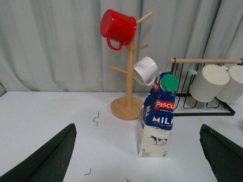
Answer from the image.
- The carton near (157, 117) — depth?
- 29.2 centimetres
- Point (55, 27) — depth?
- 47.1 centimetres
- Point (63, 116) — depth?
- 50.3 centimetres
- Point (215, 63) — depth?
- 48.7 centimetres
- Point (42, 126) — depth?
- 46.6 centimetres
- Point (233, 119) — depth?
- 50.4 centimetres
